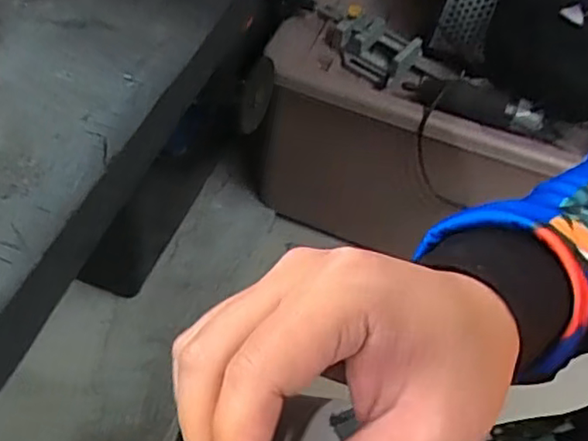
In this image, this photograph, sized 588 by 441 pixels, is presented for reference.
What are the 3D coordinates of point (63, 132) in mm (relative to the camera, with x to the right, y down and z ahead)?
(-134, -51, 347)

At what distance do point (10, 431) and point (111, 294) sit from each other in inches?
12.42

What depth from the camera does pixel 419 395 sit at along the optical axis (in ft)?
0.61

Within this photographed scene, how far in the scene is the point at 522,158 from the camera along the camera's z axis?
1020 mm

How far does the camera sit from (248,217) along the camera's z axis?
1.32 m

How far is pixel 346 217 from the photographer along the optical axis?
1.29 m

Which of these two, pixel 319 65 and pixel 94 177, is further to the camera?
pixel 319 65

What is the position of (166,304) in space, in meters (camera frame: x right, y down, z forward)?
(-0.243, 0.160, 1.132)

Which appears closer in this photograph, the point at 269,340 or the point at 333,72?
the point at 269,340

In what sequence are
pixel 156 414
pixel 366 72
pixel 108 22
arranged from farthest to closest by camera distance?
pixel 366 72 → pixel 156 414 → pixel 108 22

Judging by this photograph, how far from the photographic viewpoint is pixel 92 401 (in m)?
0.96

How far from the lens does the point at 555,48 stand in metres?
0.98

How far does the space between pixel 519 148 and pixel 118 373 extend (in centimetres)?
74.2

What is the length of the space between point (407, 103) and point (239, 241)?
0.44m

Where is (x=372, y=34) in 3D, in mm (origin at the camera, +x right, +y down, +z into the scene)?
(122, -302, 1074)

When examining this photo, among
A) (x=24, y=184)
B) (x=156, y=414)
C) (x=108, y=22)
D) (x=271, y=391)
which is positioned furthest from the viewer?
(x=156, y=414)

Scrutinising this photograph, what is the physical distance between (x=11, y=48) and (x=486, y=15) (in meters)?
0.86

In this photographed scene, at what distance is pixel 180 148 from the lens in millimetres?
863

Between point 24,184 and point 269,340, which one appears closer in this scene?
point 269,340

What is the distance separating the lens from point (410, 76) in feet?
3.62

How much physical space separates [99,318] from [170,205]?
244 mm

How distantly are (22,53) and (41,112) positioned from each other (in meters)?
0.06

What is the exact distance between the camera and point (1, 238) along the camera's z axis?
288mm
